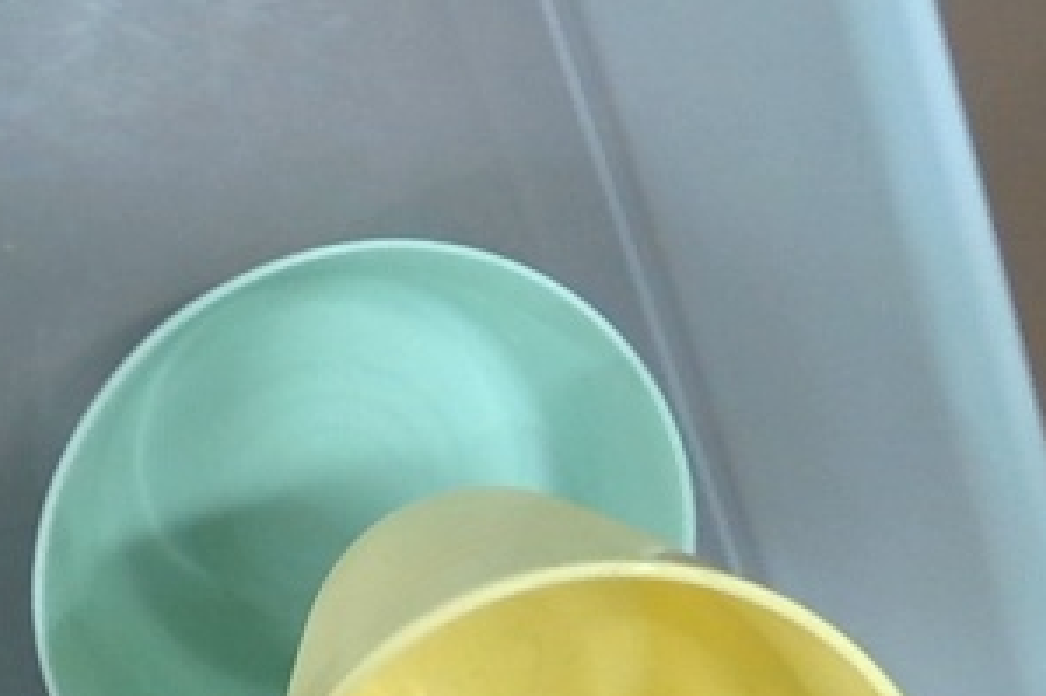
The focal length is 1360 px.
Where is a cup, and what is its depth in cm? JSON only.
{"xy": [351, 379], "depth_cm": 27.5}
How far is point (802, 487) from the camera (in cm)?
27.7
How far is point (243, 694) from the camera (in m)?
0.275
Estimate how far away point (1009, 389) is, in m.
0.203
